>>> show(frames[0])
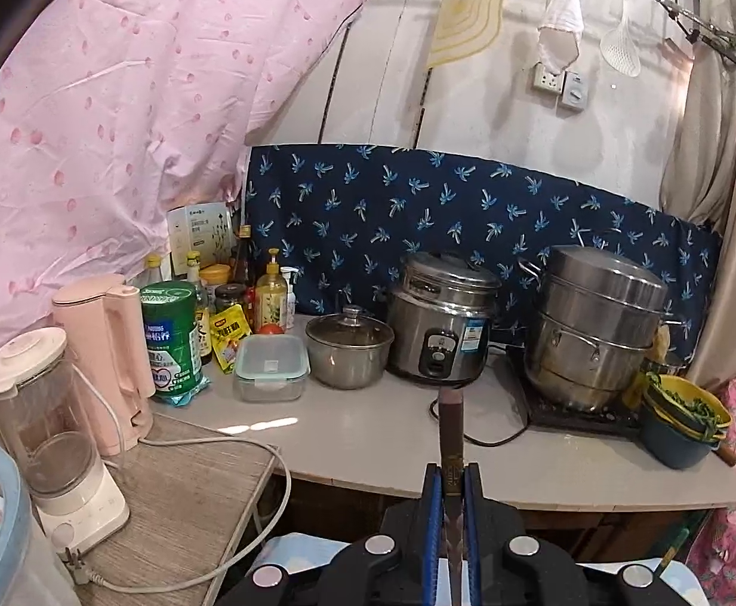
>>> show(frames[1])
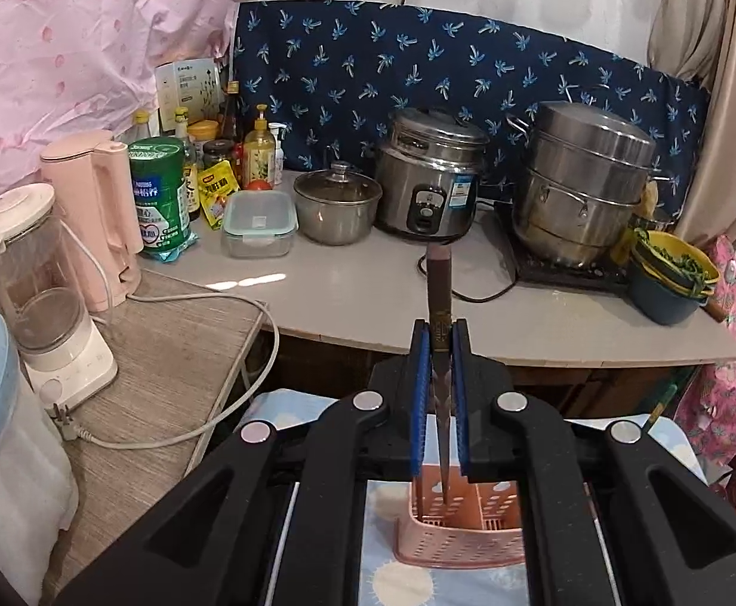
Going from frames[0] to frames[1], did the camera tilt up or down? Down
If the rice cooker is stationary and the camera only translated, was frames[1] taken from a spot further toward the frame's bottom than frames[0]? Yes
